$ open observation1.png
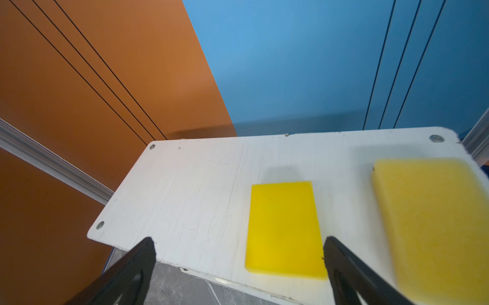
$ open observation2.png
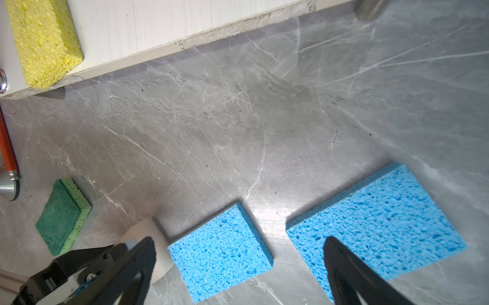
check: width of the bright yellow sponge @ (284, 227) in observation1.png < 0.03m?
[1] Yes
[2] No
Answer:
2
